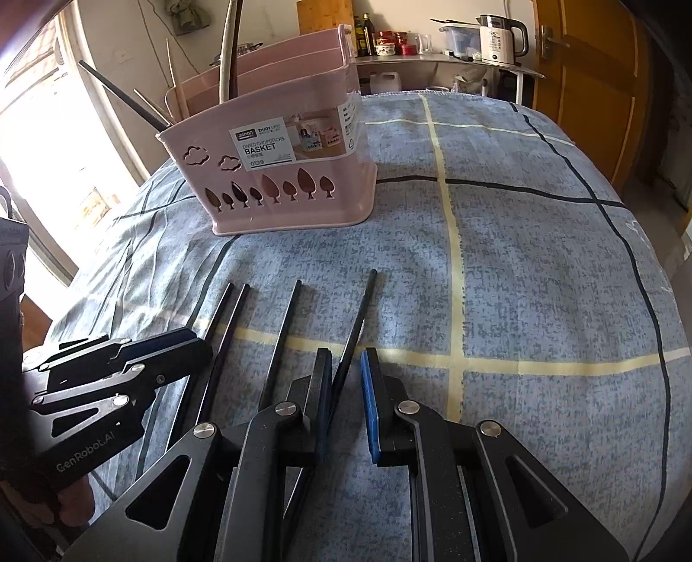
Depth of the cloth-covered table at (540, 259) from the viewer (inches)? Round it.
5 inches.
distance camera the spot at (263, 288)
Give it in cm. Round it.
17 centimetres.
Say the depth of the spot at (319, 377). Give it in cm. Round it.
10 centimetres.
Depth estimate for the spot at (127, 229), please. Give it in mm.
288 millimetres.
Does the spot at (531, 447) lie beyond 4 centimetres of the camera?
Yes.
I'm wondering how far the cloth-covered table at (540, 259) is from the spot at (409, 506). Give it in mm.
156 millimetres.
